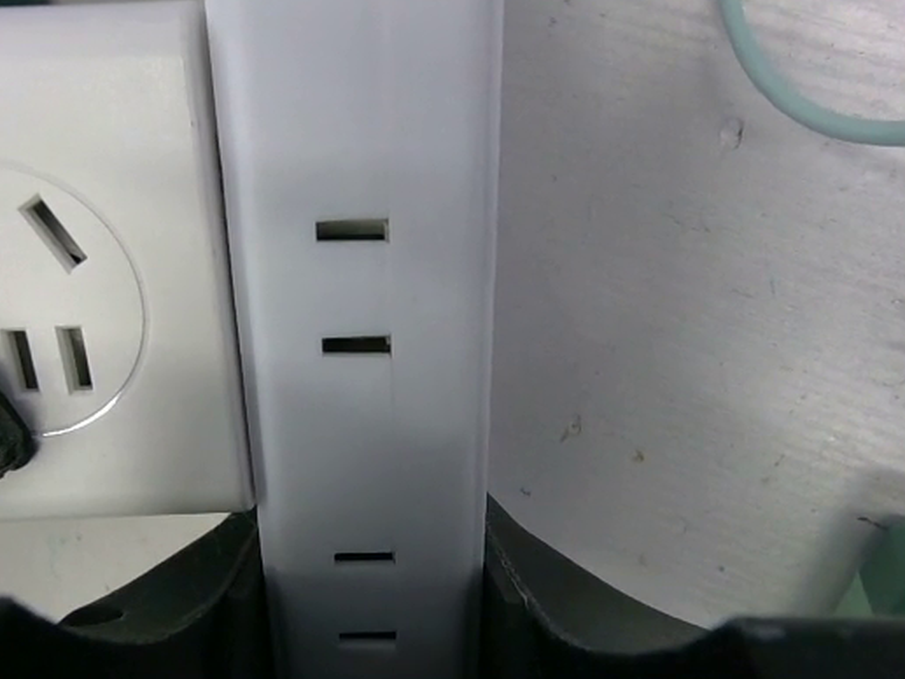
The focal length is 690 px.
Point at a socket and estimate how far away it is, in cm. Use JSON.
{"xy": [14, 214], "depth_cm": 7.2}
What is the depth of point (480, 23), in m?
0.069
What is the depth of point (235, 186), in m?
0.073
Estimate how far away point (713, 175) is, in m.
0.125
